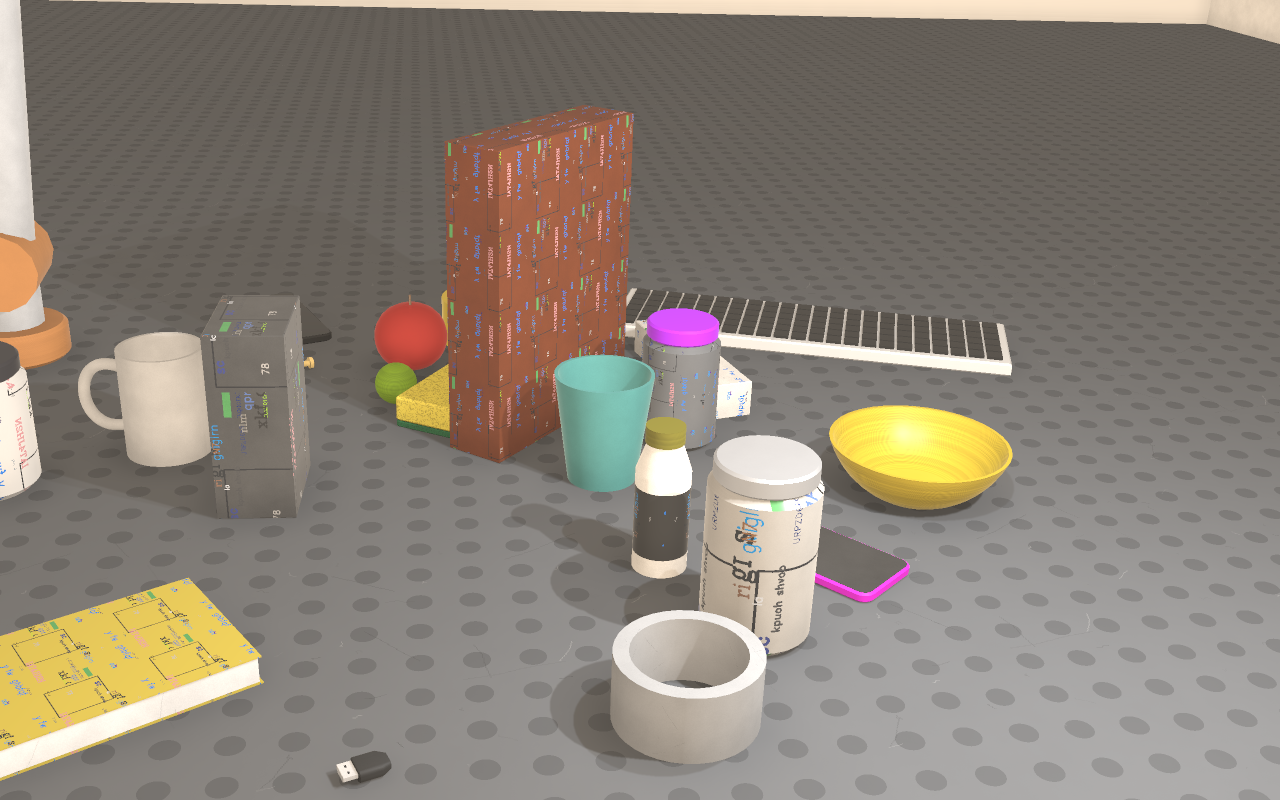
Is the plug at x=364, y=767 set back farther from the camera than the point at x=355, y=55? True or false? false
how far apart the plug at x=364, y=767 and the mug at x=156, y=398 roughly 46.8 cm
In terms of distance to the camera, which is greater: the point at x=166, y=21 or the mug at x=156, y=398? It would be the point at x=166, y=21.
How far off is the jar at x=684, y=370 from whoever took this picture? Somewhere near 117.3 cm.
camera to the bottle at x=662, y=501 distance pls About 98.1 cm from the camera.
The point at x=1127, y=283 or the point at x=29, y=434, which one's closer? Going with the point at x=29, y=434.
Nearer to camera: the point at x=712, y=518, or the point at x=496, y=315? The point at x=712, y=518 is in front.
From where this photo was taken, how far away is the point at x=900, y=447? The camera is 120.3 cm from the point at x=900, y=447.
